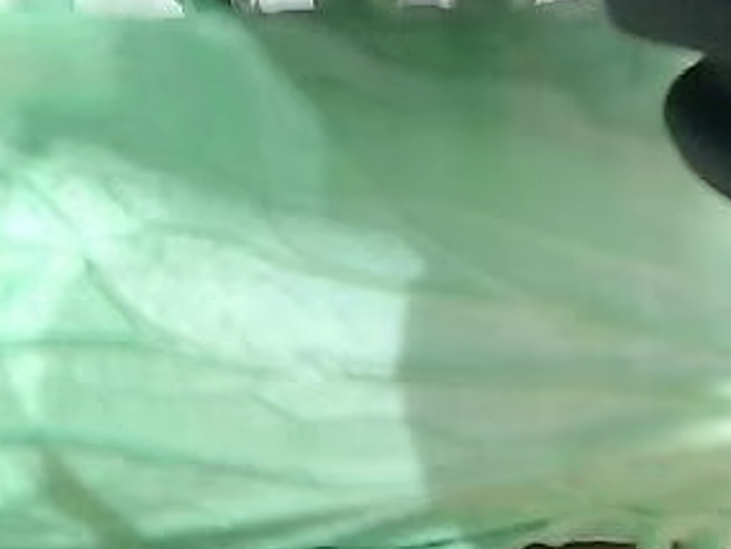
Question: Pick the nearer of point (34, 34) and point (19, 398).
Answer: point (19, 398)

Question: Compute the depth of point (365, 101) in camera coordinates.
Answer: 4.7 in

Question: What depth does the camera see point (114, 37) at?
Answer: 4.8 in

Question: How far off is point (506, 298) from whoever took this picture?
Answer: 4.3 in

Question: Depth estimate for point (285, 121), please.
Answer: 4.6 in

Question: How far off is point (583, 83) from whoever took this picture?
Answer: 4.6 in

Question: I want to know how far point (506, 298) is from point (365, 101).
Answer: 1.4 in

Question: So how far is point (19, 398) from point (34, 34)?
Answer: 2.2 in

